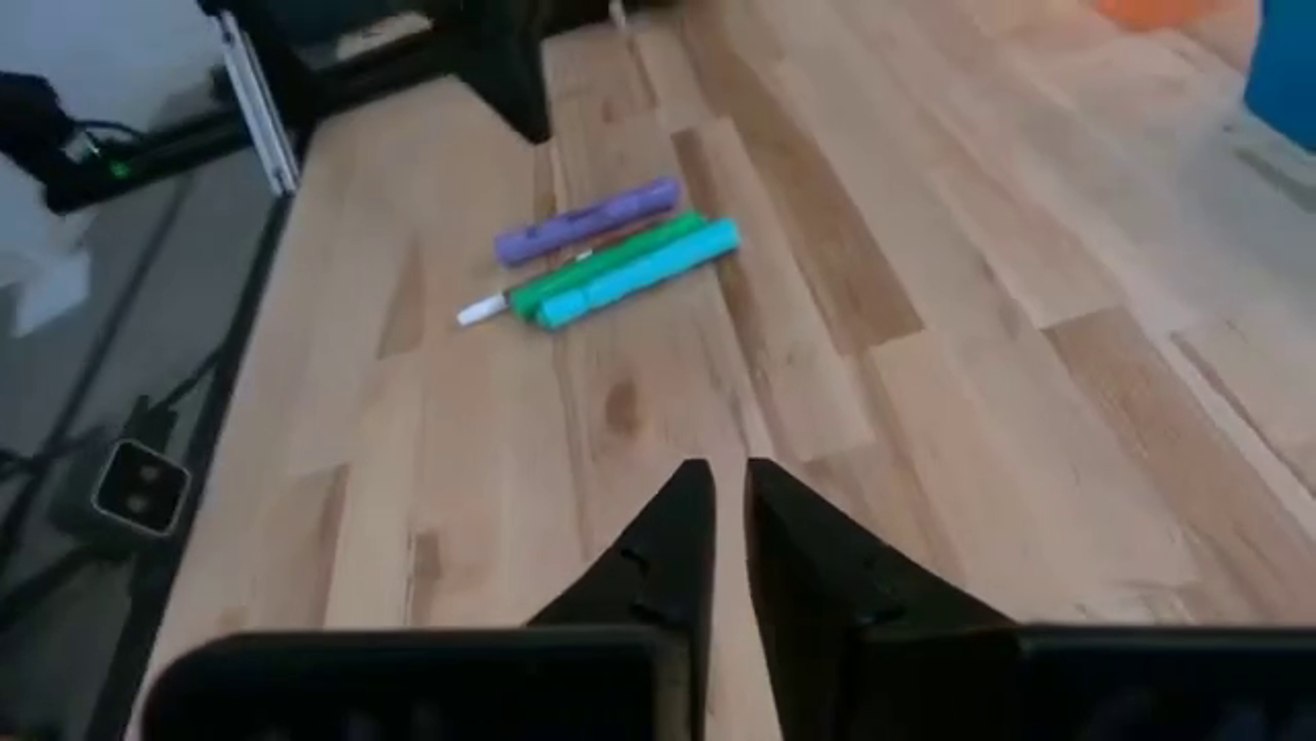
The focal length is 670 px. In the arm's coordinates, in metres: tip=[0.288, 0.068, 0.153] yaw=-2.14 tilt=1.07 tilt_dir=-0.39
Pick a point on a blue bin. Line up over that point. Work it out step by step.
Blue bin: at (1282, 83)
Going straight down, the gripper lands at: (842, 711)
Gap right in the image ≈ 0.255 m
Gap up in the image ≈ 0.263 m
Image right, in the arm's axes = (cos(yaw), sin(yaw)) = (cos(-2.14), sin(-2.14)) = (-0.539, -0.842)
Image up, in the arm's axes = (-sin(yaw), cos(yaw)) = (0.842, -0.539)
Move = gap right × image right + gap up × image up = 0.255 × (-0.539, -0.842) + 0.263 × (0.842, -0.539) = (0.084, -0.356) m
Target = tip + move = (0.288, 0.068) + (0.084, -0.356) = (0.372, -0.288) m
Length of the move = √(0.084² + (-0.356)²) = 0.366 m
Lined up to begin with (within 0.02 m)? 0.366 ≥ 0.02, so no
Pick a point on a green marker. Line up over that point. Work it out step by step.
Green marker: at (597, 264)
Going straight down, the gripper lands at: (842, 711)
Gap right in the image ≈ -0.100 m
Gap up in the image ≈ 0.235 m
Image right, in the arm's axes = (cos(yaw), sin(yaw)) = (cos(-2.14), sin(-2.14)) = (-0.539, -0.842)
Image up, in the arm's axes = (-sin(yaw), cos(yaw)) = (0.842, -0.539)
Move = gap right × image right + gap up × image up = -0.100 × (-0.539, -0.842) + 0.235 × (0.842, -0.539) = (0.252, -0.042) m
Target = tip + move = (0.288, 0.068) + (0.252, -0.042) = (0.540, 0.026) m
Length of the move = √(0.252² + (-0.042)²) = 0.255 m
Lined up to begin with (within 0.02 m)? 0.255 ≥ 0.02, so no
